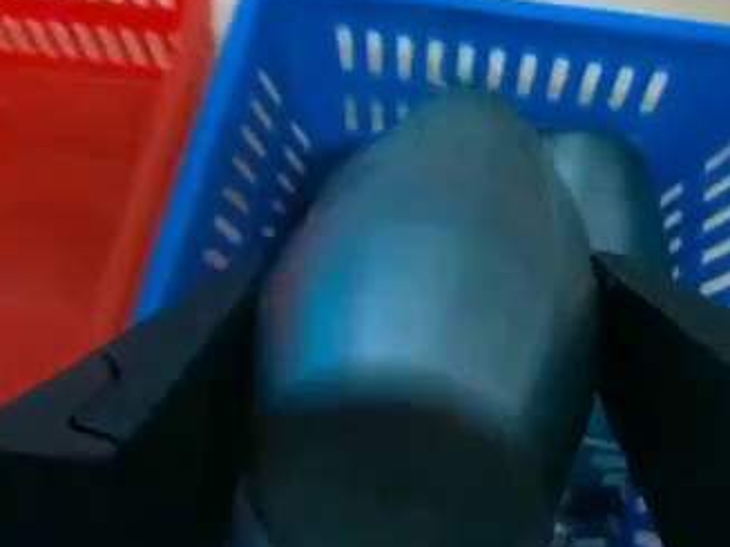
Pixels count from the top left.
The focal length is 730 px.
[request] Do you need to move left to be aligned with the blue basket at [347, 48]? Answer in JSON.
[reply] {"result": true}
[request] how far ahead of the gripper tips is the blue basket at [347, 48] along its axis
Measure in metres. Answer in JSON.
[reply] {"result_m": 0.070}
